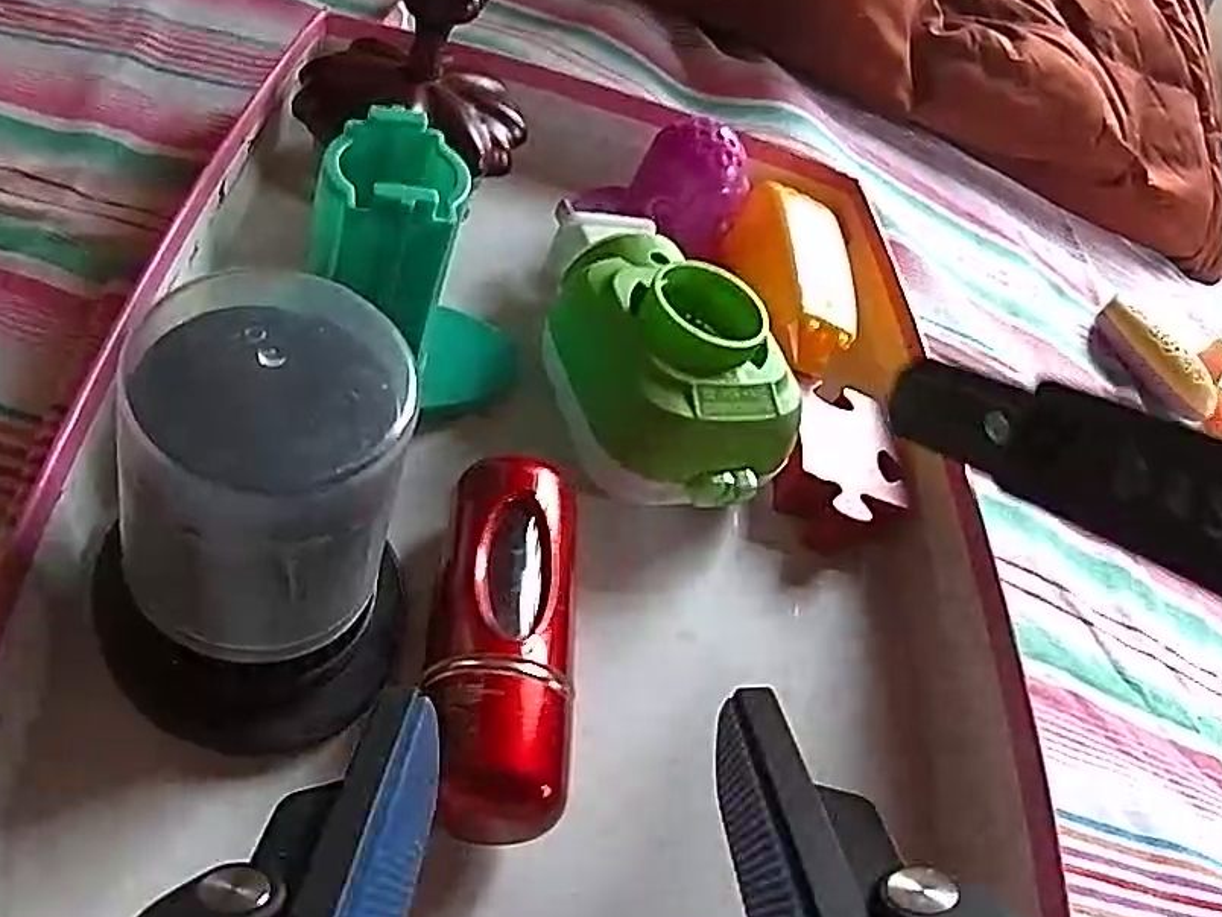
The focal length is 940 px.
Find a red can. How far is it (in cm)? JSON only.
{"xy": [499, 637], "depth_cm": 14.7}
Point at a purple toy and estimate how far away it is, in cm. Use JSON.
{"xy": [692, 178], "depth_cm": 25.1}
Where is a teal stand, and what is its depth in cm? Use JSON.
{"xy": [388, 212], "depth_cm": 16.1}
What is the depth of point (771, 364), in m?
0.203
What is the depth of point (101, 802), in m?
0.133
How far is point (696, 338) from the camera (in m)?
0.190
